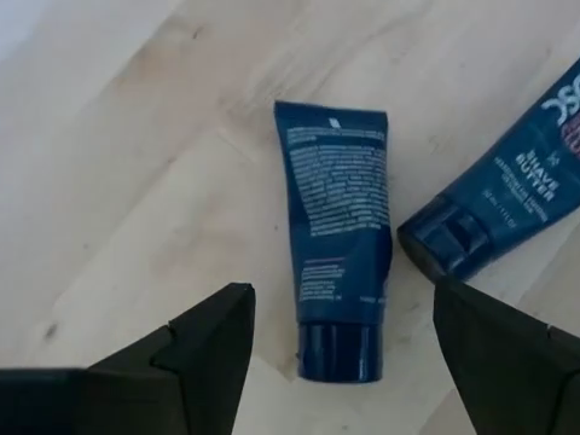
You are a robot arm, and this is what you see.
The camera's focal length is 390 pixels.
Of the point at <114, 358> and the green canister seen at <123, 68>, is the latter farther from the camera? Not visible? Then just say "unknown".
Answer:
unknown
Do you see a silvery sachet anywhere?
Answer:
no
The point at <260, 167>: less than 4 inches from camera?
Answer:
no
